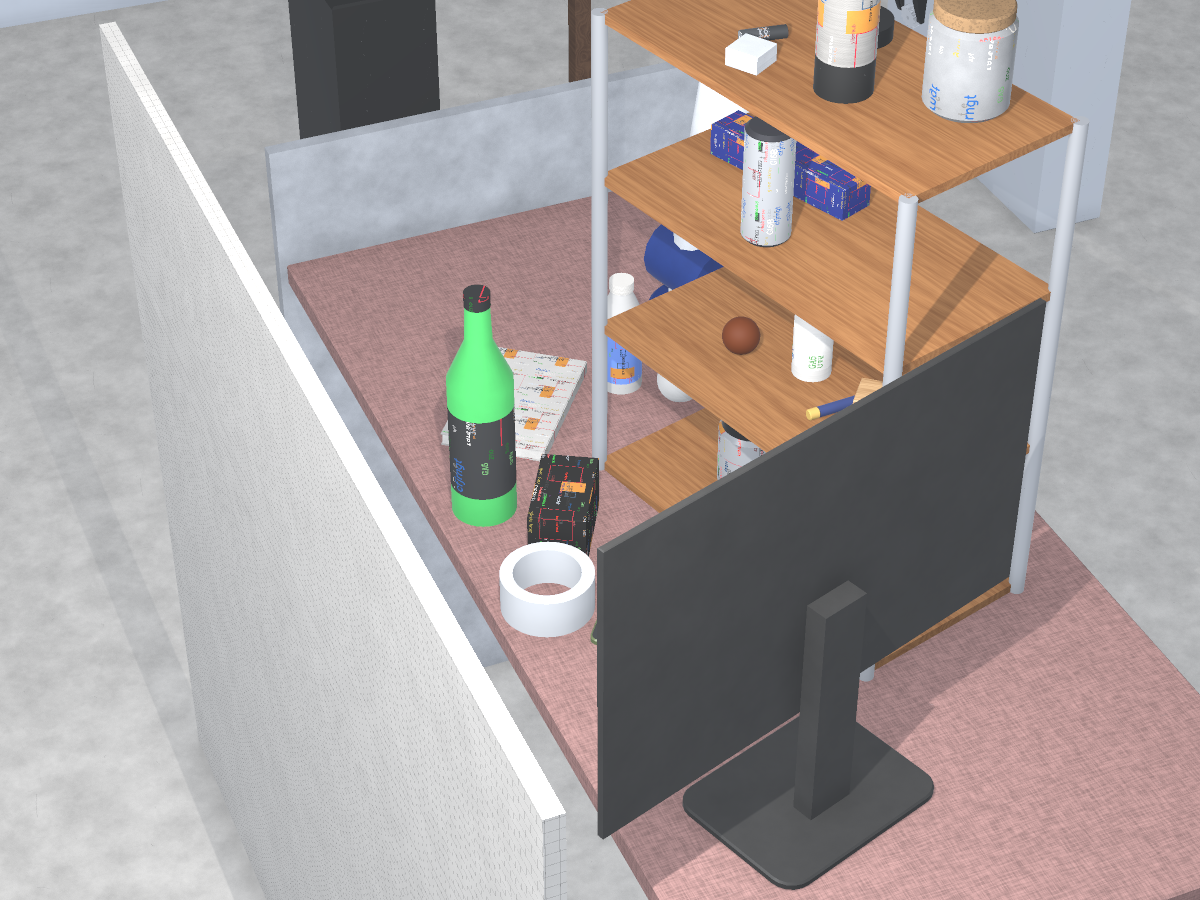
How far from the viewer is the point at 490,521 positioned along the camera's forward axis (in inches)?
112.06

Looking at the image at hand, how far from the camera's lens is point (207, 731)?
3621mm

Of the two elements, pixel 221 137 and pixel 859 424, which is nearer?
pixel 859 424

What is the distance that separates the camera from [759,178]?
252.3 cm

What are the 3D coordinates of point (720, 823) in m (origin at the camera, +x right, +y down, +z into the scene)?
(0.120, 0.373, 2.469)

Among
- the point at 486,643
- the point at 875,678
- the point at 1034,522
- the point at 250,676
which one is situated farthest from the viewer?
the point at 486,643

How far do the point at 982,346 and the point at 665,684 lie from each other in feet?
1.44

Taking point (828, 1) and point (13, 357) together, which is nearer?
point (828, 1)

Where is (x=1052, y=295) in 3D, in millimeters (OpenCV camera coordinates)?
(460, -157, 2512)

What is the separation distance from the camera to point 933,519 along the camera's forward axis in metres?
2.41

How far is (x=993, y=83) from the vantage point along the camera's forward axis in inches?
92.96

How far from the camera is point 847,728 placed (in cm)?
243.3

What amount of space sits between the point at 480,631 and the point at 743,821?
1.38 m

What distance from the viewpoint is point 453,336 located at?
3149mm

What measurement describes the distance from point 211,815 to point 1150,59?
2.87 metres

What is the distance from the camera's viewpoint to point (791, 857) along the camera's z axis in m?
2.43

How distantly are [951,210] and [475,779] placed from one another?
2987 mm
